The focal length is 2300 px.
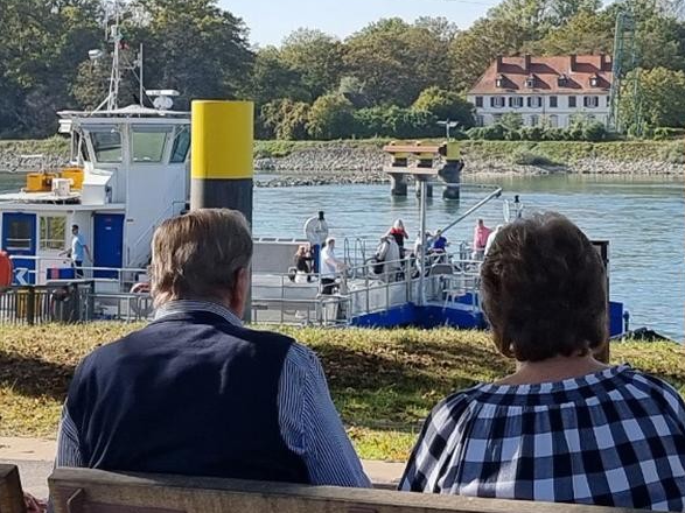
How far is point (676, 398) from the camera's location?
3.25 m

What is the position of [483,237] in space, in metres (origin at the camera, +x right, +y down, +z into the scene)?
(1.96, -0.27, 31.83)

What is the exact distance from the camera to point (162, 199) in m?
28.7

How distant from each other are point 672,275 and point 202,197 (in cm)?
2194

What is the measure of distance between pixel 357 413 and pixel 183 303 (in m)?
6.77

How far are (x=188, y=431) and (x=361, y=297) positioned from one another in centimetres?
2387

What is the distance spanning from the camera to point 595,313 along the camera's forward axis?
3225mm

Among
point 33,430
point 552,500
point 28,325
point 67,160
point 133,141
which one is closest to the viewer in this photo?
point 552,500

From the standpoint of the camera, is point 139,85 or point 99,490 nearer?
point 99,490

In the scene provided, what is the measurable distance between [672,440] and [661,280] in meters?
40.5

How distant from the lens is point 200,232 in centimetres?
357

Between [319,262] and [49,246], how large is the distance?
3678 millimetres

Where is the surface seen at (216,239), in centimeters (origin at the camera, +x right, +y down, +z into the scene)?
(-19, -3, 355)

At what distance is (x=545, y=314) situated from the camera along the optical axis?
10.6 feet

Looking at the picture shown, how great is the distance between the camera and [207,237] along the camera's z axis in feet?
11.6

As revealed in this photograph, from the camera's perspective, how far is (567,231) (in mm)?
3280

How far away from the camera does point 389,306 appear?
2807cm

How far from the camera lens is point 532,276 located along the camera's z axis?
3.24m

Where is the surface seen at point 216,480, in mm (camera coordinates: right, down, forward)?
(-177, 316, 3233)

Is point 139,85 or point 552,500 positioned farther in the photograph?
point 139,85

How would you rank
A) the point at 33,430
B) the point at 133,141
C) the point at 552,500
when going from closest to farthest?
the point at 552,500 < the point at 33,430 < the point at 133,141

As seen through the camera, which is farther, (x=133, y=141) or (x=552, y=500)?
(x=133, y=141)

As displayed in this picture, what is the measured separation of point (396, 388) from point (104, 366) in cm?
784
